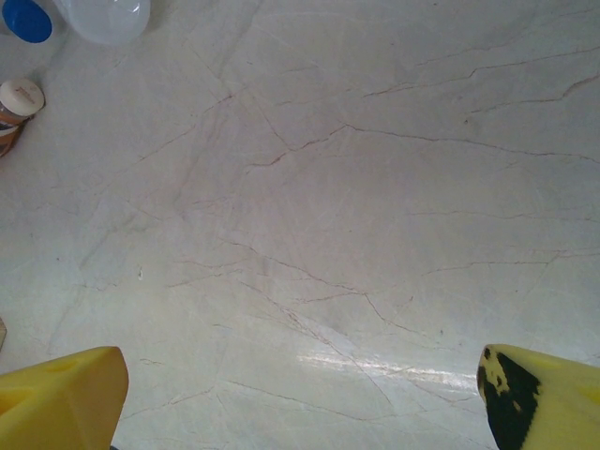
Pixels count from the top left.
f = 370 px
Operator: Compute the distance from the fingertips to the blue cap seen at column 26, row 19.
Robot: It measures 0.357 m.
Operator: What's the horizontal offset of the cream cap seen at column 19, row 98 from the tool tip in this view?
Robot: Roughly 0.260 m left.
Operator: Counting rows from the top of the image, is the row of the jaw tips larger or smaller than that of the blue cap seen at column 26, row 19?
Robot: The row number is larger for the jaw tips.
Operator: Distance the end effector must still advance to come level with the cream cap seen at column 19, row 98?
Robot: 0.287 m more.
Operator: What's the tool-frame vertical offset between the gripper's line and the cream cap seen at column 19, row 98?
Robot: Approximately 0.029 m up.
